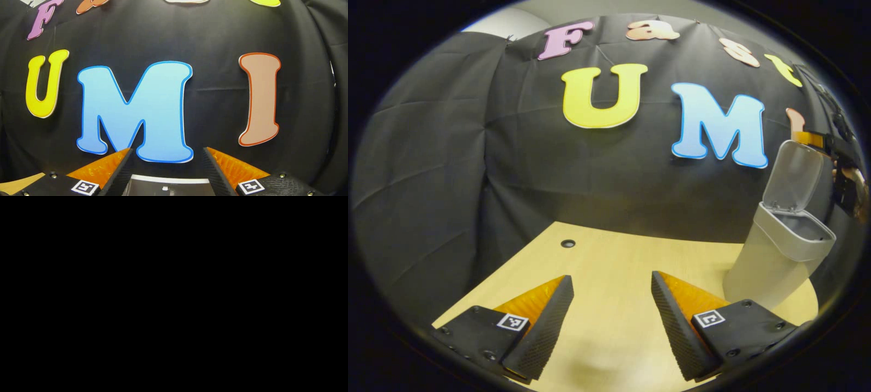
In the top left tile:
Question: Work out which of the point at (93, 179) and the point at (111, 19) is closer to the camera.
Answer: the point at (93, 179)

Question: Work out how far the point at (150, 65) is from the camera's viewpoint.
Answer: 36.2 cm

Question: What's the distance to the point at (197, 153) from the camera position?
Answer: 34.4 cm

